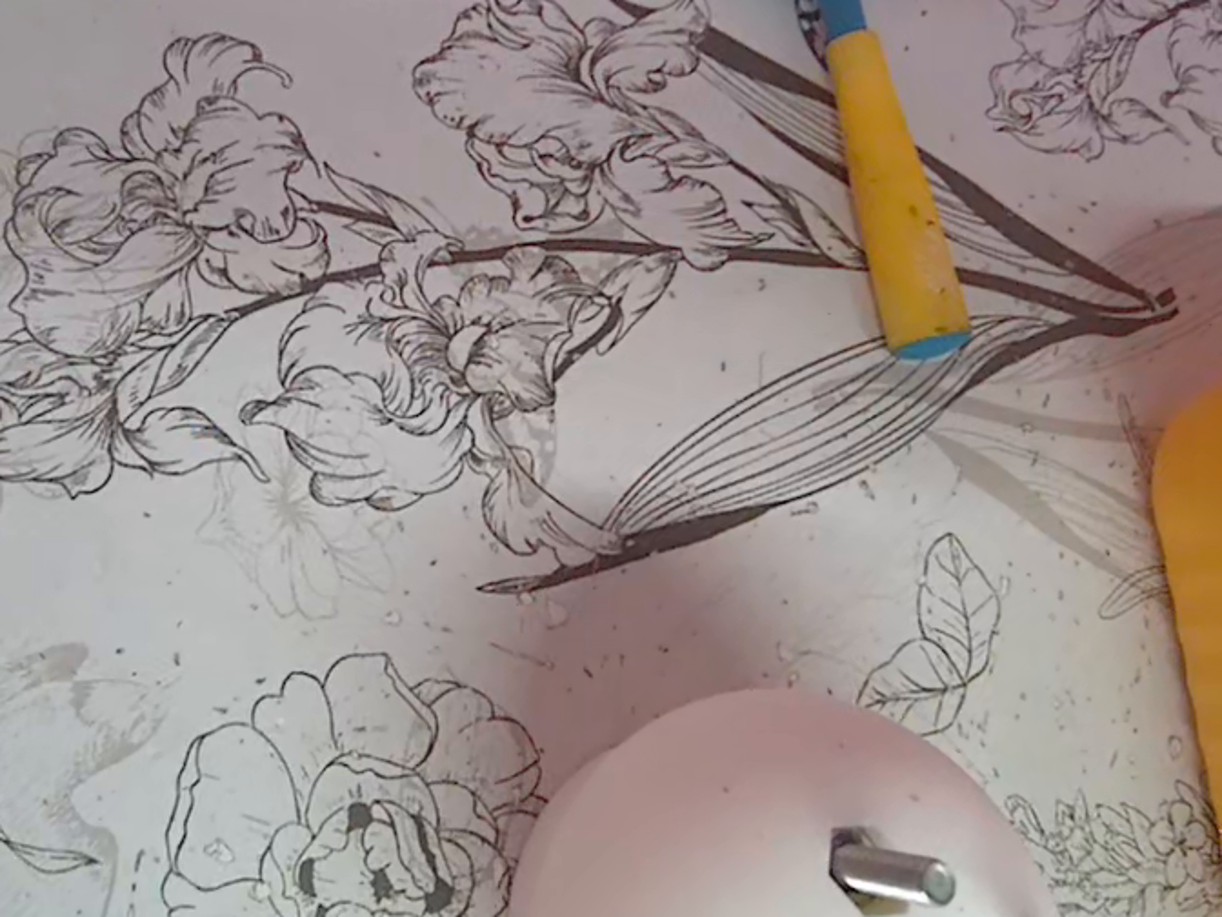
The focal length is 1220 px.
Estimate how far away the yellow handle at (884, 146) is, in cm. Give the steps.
True span ~ 10.4 cm
Endpoints: (857, 31), (933, 355)
Apparent span = sqrt((933 - 857)**2 + (355 - 31)**2) = 333 px
Depth = focal length * true span / apparent span = 1220 * 10.4 / 333 = 38.1 cm
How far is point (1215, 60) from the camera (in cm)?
47.0
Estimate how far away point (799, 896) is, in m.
0.23
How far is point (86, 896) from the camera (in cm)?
30.3
